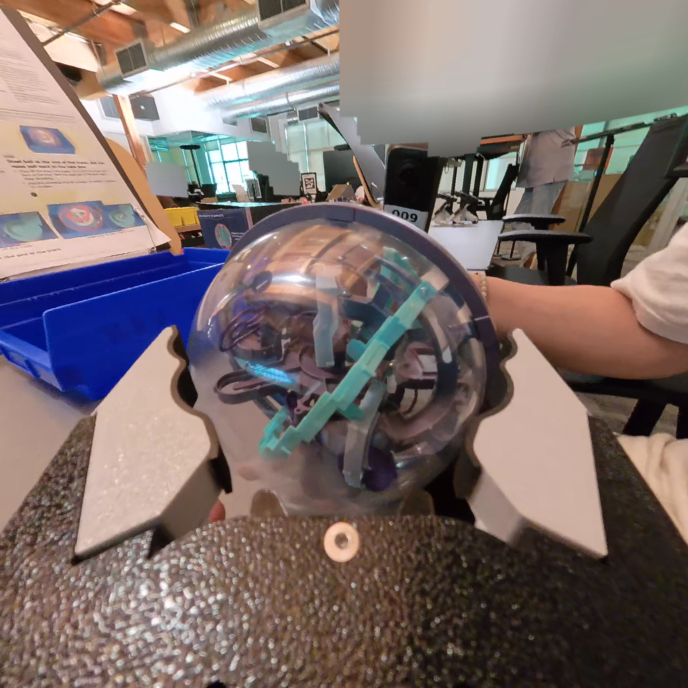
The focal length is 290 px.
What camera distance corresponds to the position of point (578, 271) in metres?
1.22

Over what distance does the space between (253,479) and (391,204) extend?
24.1 cm

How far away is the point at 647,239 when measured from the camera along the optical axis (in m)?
3.87

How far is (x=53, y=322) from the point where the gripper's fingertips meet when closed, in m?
0.27

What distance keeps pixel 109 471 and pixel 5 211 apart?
0.56 m

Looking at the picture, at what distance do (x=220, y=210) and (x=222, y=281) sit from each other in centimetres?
57.8

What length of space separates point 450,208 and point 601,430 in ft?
6.01

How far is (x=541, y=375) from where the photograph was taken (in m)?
0.09

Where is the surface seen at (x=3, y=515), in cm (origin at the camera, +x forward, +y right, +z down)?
(19.1, -22.5, 11.3)

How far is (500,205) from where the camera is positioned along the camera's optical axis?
2910 millimetres

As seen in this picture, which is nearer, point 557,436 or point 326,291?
point 557,436

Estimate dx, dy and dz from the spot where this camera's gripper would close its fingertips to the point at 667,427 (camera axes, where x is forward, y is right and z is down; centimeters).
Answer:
(102.3, 131.7, 35.5)

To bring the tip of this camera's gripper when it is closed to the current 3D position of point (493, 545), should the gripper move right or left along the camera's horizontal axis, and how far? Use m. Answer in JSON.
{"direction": "right", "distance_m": 0.026}

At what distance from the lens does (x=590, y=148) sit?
413.4cm

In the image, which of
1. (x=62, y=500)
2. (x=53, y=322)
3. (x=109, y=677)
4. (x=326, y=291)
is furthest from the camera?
(x=53, y=322)

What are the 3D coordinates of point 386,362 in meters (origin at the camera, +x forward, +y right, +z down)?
(0.119, 0.018, 0.007)

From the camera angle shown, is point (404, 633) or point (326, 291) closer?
point (404, 633)

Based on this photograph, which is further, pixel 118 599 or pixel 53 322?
pixel 53 322

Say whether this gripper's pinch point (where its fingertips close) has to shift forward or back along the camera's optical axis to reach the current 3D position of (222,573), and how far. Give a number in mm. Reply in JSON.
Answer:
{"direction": "back", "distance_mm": 107}

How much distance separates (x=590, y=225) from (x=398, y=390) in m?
1.53

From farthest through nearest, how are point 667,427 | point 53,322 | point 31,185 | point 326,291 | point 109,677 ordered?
point 667,427 > point 31,185 > point 53,322 > point 326,291 > point 109,677

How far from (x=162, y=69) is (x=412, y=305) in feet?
20.08

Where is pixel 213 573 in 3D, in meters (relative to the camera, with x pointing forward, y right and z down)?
(0.046, -0.021, 0.037)

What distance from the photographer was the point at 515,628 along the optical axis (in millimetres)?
41

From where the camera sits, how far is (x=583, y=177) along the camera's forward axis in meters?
4.03

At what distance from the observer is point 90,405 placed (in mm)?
292

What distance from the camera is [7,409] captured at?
0.964 ft
